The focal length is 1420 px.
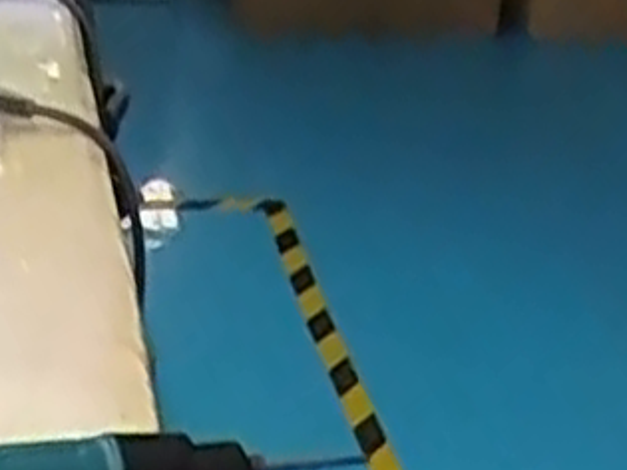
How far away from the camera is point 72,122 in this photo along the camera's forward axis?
0.847 meters

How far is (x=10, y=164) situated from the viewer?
767 mm

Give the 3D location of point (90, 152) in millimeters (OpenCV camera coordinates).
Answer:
(-128, -47, 811)

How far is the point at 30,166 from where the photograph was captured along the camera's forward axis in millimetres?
781

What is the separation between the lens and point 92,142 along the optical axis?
82.3cm

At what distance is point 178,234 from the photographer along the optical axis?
115.00 inches

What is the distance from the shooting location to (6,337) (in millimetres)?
601

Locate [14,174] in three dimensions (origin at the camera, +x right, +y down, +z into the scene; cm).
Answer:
(-16.2, -3.3, 76.4)

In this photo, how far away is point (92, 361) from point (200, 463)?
120 millimetres

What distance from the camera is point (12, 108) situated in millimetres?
831

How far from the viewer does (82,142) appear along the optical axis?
82.7 centimetres

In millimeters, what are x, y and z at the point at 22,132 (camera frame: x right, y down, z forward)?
(-167, -59, 808)

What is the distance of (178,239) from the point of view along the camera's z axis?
2942 millimetres
